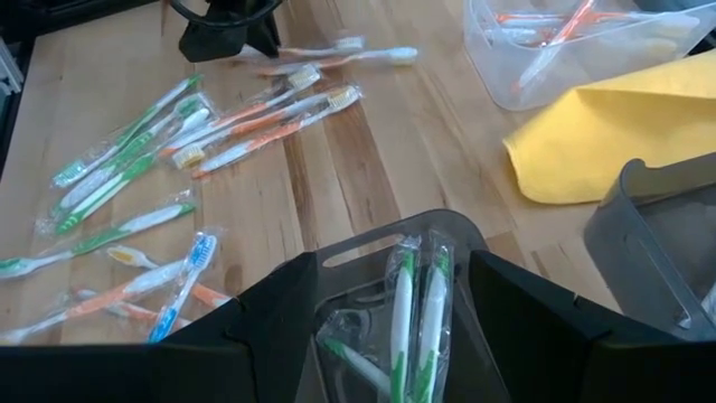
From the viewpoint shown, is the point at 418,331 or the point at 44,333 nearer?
the point at 418,331

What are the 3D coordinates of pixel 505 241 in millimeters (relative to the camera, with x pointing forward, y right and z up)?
(293, 114, -32)

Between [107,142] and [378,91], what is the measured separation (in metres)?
0.303

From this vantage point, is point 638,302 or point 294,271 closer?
point 294,271

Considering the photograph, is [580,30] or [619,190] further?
[580,30]

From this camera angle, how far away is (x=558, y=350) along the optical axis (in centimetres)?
6.5

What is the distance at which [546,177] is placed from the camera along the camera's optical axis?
29.4cm

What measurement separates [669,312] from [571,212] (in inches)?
4.01

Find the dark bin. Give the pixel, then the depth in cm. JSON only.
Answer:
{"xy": [391, 325], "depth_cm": 22.8}

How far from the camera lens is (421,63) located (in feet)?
1.289

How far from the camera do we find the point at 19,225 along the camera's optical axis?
36.2 centimetres

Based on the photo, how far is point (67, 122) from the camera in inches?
16.62

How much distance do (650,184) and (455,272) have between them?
0.158m

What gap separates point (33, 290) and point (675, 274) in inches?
19.40

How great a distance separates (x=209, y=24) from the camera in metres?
0.306

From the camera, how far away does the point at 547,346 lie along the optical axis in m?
0.068

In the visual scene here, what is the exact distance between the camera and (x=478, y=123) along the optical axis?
34.8 centimetres

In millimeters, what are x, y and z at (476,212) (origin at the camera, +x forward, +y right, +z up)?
(308, 95, -9)
